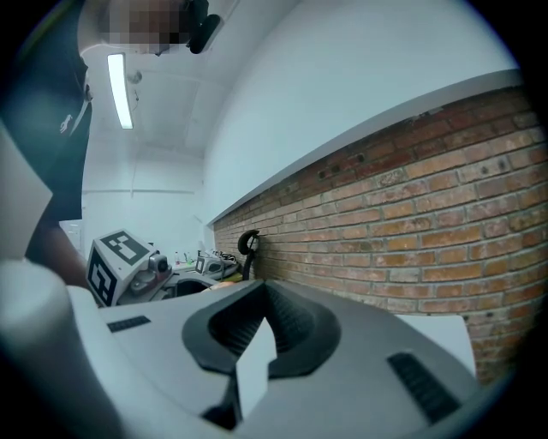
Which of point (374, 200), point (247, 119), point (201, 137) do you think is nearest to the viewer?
point (374, 200)

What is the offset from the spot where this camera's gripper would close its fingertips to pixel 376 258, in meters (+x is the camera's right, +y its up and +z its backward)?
(0.388, -0.098, -0.291)

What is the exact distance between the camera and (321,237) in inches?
23.32

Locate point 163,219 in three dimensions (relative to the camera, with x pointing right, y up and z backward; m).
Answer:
(-1.856, -0.032, -1.786)

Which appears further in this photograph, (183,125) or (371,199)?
(183,125)

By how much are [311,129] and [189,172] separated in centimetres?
257.7

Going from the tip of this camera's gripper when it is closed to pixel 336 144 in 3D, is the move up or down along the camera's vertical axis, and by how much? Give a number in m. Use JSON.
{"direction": "up", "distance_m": 0.334}

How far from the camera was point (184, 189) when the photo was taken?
2.106 metres

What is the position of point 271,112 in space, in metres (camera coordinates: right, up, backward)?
(-0.013, 0.633, -0.655)

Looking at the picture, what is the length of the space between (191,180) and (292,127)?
94.44 inches

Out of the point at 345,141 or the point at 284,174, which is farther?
the point at 284,174

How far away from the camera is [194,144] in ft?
7.138

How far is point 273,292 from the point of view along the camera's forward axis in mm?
94

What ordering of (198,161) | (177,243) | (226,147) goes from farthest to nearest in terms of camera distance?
(198,161) → (177,243) → (226,147)

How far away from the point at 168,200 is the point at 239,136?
5.998ft

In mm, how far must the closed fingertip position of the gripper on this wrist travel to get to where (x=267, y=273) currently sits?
904

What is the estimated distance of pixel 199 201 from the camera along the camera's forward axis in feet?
7.389

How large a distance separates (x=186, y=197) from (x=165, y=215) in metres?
0.490

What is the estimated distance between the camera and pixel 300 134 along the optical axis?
501mm

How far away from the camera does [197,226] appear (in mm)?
2132

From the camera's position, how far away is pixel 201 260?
1.036 m

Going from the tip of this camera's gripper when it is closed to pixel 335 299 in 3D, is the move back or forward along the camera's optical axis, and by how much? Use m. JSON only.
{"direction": "back", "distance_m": 0.036}

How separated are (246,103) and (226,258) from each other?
1474 mm

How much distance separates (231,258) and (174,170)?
2.120m

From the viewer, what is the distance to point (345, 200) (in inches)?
19.70

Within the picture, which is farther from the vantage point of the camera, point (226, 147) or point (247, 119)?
point (226, 147)

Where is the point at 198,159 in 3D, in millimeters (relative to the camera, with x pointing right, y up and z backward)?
(-1587, 1218, -2363)
